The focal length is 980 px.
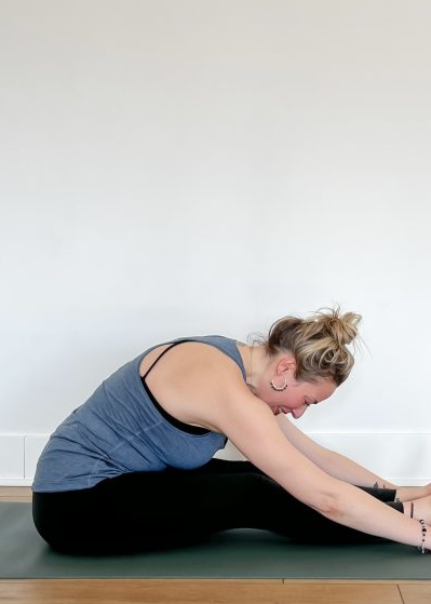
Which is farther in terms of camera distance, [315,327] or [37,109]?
[37,109]

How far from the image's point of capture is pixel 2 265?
3470 millimetres

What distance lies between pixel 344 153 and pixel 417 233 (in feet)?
1.24

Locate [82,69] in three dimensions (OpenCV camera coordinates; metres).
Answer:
(-0.47, -0.82, 3.42)

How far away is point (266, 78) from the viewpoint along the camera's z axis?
3368 mm

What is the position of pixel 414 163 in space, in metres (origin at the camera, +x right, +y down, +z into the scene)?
(0.69, -0.48, 3.37)

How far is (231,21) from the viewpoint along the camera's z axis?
3370 millimetres

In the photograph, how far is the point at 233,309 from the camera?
342cm

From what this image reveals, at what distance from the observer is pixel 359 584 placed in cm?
233

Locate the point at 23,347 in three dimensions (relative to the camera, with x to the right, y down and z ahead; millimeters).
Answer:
(-675, 158, 3478)

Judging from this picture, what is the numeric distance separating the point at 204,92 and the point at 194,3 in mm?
313

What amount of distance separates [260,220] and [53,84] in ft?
2.87

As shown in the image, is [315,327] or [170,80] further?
[170,80]

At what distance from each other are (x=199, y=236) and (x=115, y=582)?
1382 millimetres

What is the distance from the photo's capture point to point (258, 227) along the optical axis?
3.39 meters

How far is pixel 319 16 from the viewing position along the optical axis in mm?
3349

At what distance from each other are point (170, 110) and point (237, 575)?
167 cm

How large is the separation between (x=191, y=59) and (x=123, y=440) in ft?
4.92

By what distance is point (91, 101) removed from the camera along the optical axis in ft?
11.2

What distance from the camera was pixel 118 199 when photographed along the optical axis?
11.2 feet
